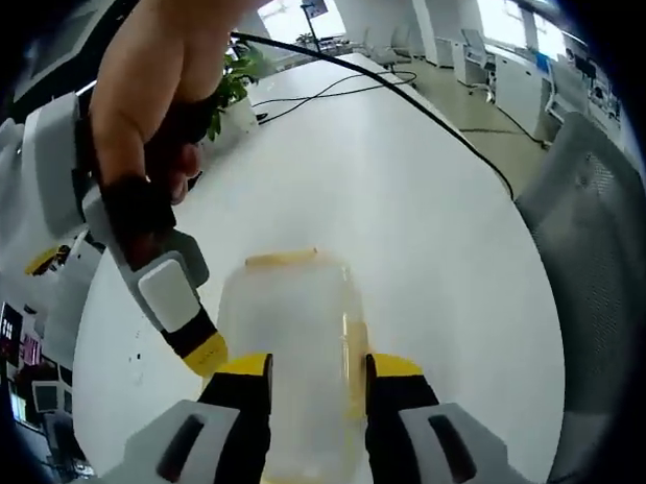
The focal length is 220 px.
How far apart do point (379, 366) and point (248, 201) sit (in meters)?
0.33

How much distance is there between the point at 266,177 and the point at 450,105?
8.214 ft

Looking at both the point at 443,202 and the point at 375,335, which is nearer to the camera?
the point at 375,335

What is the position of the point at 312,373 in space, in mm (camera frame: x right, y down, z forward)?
(-9, 120, 176)

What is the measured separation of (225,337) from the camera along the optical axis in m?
0.22

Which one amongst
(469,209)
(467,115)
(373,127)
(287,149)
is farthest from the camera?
(467,115)

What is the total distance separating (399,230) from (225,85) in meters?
0.53

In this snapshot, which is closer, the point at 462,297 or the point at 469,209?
the point at 462,297

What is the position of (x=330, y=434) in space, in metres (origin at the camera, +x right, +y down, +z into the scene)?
(0.007, 0.167, 0.138)

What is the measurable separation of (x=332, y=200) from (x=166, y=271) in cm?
24.6

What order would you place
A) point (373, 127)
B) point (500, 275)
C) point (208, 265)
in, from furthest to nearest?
point (373, 127) > point (208, 265) > point (500, 275)

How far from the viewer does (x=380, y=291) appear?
206 mm

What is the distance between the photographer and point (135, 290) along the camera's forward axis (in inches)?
2.37

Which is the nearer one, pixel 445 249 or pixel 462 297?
pixel 462 297

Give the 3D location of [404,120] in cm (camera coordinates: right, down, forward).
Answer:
(16.5, -24.8, 37.7)

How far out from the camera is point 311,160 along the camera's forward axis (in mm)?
369

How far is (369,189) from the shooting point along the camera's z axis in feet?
0.94

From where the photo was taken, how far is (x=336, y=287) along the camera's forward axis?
8.72 inches

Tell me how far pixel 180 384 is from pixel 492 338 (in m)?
0.36

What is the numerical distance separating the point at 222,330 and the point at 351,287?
159 millimetres

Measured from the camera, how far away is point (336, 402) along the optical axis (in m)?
0.15

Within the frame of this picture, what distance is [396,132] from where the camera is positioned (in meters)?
0.35

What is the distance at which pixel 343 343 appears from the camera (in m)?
0.19
